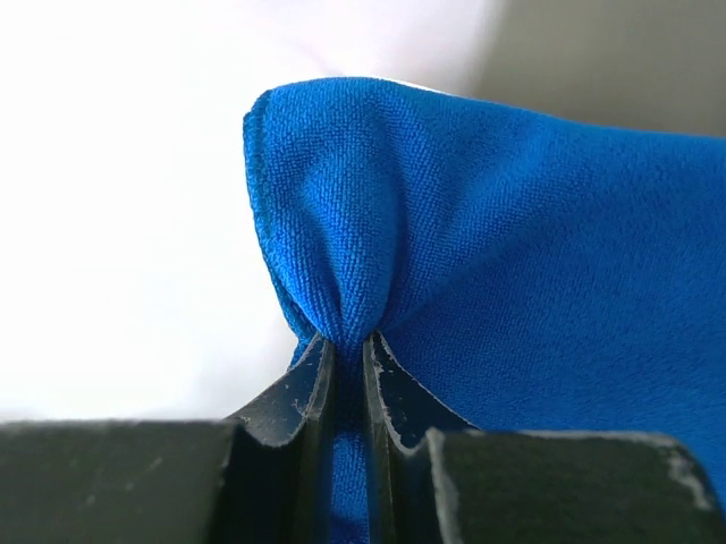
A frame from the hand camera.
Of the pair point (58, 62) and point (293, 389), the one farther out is point (58, 62).
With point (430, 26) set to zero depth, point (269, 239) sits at -0.332 m.
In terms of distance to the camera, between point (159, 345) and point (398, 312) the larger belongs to point (159, 345).
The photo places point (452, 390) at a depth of 0.156 m.
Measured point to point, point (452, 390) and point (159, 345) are 0.531 m apart.
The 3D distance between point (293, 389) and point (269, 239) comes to 0.059 m.
